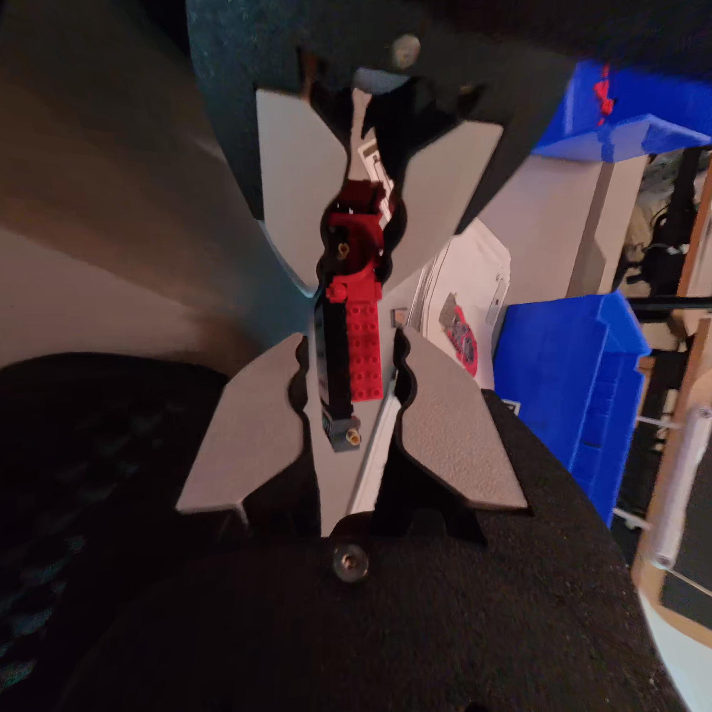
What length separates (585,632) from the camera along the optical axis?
0.043 meters

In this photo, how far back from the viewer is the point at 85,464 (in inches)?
5.11

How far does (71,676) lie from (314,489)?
0.193 m

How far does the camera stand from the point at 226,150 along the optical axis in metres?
0.088

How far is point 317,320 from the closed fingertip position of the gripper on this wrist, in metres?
0.027

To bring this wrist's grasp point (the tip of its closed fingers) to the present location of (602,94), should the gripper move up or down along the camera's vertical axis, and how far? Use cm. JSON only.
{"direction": "up", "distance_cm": 33.1}

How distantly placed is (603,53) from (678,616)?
1.975ft

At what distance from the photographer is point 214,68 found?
72mm

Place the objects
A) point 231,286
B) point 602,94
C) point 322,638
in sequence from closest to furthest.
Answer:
point 322,638
point 231,286
point 602,94

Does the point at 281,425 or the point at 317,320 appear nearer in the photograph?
the point at 281,425

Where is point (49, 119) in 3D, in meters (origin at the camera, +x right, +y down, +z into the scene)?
(-0.124, -0.096, 0.121)

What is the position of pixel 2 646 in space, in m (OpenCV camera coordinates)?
(-0.144, 0.118, 0.122)

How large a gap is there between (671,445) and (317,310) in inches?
20.69

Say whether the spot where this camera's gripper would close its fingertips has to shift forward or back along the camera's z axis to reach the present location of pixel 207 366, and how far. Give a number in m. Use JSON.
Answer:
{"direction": "forward", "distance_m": 0.027}

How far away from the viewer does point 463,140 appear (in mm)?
90

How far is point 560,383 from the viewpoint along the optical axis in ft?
0.944

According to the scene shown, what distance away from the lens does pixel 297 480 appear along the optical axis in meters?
0.071

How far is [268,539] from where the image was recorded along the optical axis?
0.184 ft

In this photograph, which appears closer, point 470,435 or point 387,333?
point 470,435

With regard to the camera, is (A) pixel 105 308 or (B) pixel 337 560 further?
(A) pixel 105 308

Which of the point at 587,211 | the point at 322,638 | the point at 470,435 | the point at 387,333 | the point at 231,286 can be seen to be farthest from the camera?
the point at 587,211

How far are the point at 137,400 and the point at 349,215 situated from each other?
0.130m

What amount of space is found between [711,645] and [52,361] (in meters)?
0.671

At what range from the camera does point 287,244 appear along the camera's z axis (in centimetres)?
11.9

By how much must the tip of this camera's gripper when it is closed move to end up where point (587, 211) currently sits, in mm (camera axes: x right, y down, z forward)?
(353, -210, 309)

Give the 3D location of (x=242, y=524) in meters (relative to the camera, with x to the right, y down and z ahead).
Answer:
(-0.024, 0.036, 0.064)

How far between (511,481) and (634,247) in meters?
1.945
